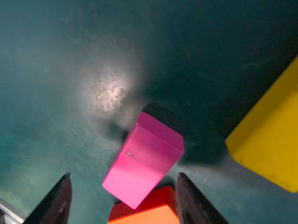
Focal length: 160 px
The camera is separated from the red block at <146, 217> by 11.8 centimetres.
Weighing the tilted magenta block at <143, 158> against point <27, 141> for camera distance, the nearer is the tilted magenta block at <143, 158>.
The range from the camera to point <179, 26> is 7.9 centimetres.
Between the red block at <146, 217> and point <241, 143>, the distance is 7.8 centimetres.
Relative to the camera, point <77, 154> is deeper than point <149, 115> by 3.1 centimetres.
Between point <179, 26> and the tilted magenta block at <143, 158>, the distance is 6.9 centimetres.
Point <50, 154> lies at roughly 13.6 centimetres from the camera.
